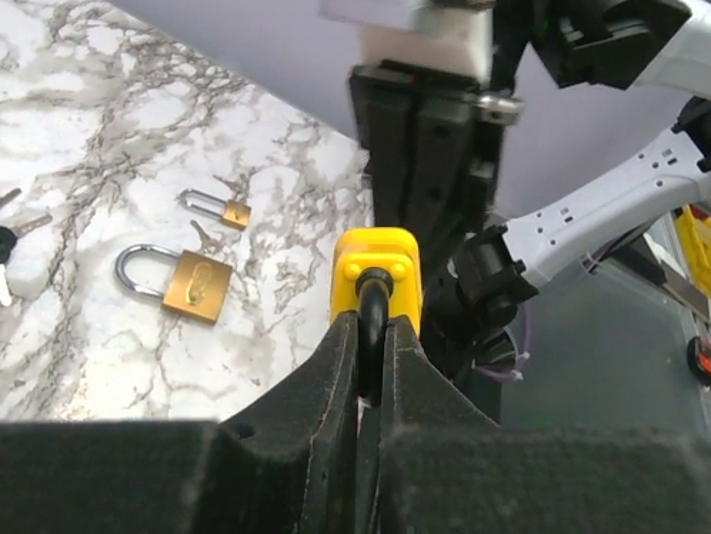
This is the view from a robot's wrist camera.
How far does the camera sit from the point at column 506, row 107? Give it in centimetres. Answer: roughly 23.2 centimetres
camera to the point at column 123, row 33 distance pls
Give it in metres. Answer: roughly 0.717 metres
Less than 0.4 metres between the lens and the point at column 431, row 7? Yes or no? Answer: yes
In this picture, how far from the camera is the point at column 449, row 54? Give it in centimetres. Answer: roughly 22.9 centimetres
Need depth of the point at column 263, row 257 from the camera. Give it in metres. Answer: roughly 0.611 metres
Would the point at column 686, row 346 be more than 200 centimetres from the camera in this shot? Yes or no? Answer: no
